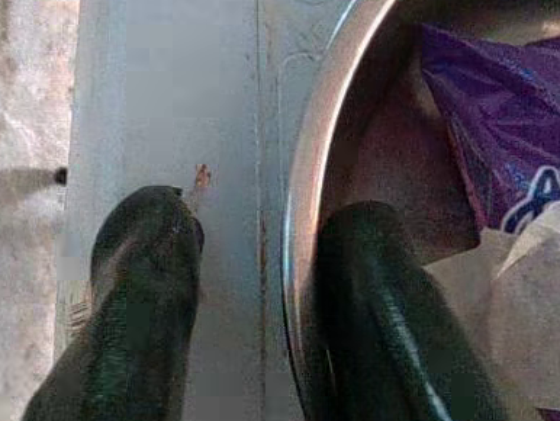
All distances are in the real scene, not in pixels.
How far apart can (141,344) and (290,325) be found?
3.1cm

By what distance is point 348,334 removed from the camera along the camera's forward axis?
76 mm

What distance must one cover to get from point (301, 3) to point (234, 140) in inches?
1.39

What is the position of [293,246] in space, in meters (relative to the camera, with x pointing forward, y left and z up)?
(0.092, -0.002, -0.006)

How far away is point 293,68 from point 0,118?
2.500 ft

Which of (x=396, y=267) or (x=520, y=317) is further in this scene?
(x=520, y=317)

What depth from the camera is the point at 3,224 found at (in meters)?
0.75

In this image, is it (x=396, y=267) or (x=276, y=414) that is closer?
(x=396, y=267)

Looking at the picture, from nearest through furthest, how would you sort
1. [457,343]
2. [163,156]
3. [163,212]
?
[457,343], [163,212], [163,156]

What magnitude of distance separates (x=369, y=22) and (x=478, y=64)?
1.08 inches

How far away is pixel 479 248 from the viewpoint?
0.362 feet

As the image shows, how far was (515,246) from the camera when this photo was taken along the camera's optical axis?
10.7cm

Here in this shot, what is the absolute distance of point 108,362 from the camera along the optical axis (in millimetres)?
61

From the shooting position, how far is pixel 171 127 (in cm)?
11.8

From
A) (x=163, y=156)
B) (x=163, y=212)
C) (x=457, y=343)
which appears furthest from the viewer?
(x=163, y=156)

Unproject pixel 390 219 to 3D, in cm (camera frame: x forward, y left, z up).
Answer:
(8.7, -1.6, -0.1)

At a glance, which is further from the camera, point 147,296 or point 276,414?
point 276,414

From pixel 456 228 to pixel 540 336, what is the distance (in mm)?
26

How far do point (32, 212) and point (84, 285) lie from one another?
0.72 metres

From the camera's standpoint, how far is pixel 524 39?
131mm

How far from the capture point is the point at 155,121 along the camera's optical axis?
0.12 meters

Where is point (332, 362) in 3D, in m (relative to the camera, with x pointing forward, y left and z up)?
(0.081, -0.007, -0.021)

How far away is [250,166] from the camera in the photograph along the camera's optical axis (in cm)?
11.9
